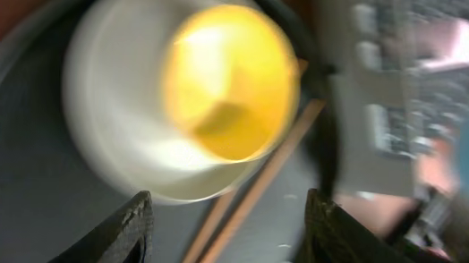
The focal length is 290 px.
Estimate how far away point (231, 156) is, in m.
0.231
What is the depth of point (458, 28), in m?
0.363
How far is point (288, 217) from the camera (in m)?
0.335
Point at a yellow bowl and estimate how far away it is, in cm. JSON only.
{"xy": [229, 80], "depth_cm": 27.5}
